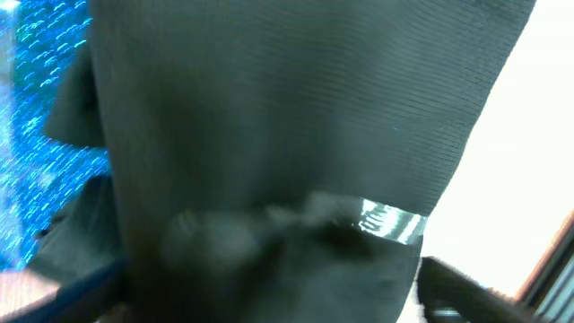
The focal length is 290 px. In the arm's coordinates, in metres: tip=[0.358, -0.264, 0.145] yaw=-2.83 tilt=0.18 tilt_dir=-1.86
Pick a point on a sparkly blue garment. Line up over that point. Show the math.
Sparkly blue garment: pixel (34, 184)
Where the gripper would land: (267, 147)
Gap right in the picture ~ -0.138 m
Gap up in the picture ~ -0.004 m
Picture right, in the arm's axes = (cos(yaw), sin(yaw)) = (cos(-2.83), sin(-2.83)) = (-0.952, -0.307)
Picture up, in the arm's axes = (-sin(yaw), cos(yaw)) = (0.307, -0.952)
Move = gap right * picture right + gap up * picture up = -0.138 * (-0.952, -0.307) + (-0.004) * (0.307, -0.952) = (0.130, 0.046) m
Goal = tip + move = (0.358, -0.264) + (0.130, 0.046) = (0.488, -0.218) m
Length of the move = sqrt(0.130**2 + 0.046**2) = 0.138 m
Lined up before the move (within 0.02 m)? 0.138 >= 0.02, so no
